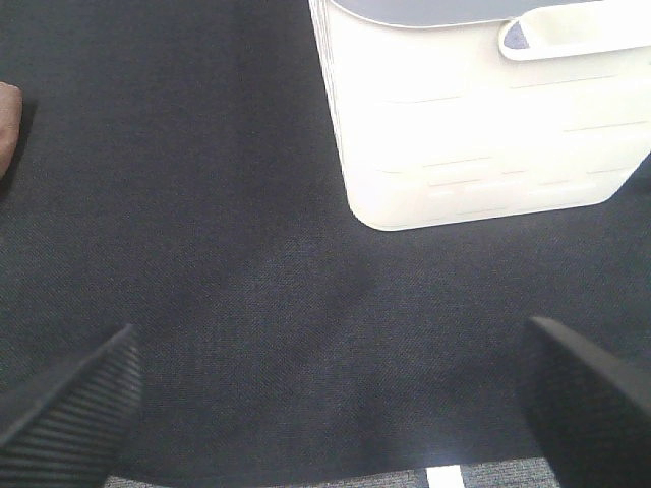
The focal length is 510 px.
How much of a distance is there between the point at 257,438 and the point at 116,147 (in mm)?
286

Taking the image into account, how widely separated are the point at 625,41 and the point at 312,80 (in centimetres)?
31.1

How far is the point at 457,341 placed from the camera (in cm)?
33.8

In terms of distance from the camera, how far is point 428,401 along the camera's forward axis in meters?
0.317

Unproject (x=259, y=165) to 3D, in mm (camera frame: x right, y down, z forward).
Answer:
(-57, -53, 439)

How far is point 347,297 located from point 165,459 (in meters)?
0.152

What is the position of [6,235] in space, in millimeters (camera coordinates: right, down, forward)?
(-250, 7, 403)

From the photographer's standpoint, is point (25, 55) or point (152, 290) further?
point (25, 55)

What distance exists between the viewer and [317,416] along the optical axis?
316mm

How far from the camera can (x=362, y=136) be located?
0.297m

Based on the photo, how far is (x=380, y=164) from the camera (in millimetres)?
309

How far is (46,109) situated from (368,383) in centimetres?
39.4

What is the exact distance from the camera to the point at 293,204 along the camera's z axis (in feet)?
1.352

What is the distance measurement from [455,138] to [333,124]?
0.190 meters

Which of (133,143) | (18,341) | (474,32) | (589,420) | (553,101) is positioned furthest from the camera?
(133,143)

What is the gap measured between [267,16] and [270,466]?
0.460 metres

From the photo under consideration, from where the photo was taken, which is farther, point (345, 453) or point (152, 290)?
point (152, 290)

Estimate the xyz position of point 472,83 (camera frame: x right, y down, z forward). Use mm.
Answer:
(73, -71, 253)

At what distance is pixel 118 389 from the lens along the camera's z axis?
0.318 ft

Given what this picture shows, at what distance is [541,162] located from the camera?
0.321 metres

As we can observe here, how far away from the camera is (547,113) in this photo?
279mm

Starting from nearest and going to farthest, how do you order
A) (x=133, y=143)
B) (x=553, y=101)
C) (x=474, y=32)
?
1. (x=474, y=32)
2. (x=553, y=101)
3. (x=133, y=143)
